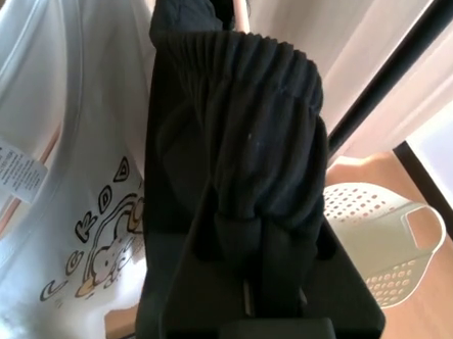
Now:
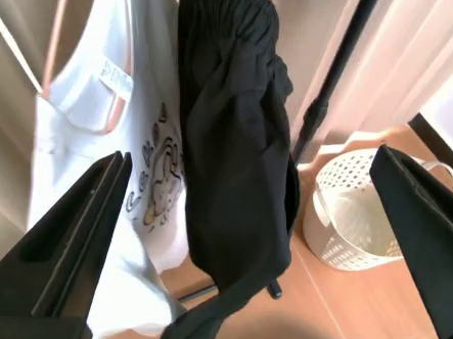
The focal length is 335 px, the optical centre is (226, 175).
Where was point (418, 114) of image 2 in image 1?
[404, 142]
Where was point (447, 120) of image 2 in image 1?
[433, 153]
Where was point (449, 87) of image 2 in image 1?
[439, 119]
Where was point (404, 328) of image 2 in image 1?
out of view
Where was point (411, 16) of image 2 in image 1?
hidden
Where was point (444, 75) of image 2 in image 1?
[436, 107]
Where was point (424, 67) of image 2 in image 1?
[419, 99]
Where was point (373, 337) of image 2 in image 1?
out of view
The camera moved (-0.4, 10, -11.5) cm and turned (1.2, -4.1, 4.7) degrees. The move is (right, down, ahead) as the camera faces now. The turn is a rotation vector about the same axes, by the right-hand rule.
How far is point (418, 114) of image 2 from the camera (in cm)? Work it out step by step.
Match in image 1: (404, 142)
Lens distortion: small
With the camera's turn undone = (404, 142) rotated by (-1.2, 4.1, -4.7) degrees = (432, 132)
Parallax in y = 132 - 114 = 18 px
Pixels from centre = 132 - 175 = -43 px
Depth = (focal length · move down - pixels from centre · move ahead) / parallax = (335 · 10 - (-43) · (-11.5)) / 18 = (3350 - 494.5) / 18 = 2855.5 / 18 = 158.6 cm
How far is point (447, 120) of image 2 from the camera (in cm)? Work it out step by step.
Match in image 1: (433, 153)
Lens distortion: small
With the camera's turn undone = (433, 153) rotated by (-1.2, 4.1, -4.7) degrees = (465, 140)
Parallax in y = 140 - 120 = 20 px
Pixels from centre = 140 - 175 = -35 px
Depth = (focal length · move down - pixels from centre · move ahead) / parallax = (335 · 10 - (-35) · (-11.5)) / 20 = (3350 - 402.5) / 20 = 2947.5 / 20 = 147.4 cm
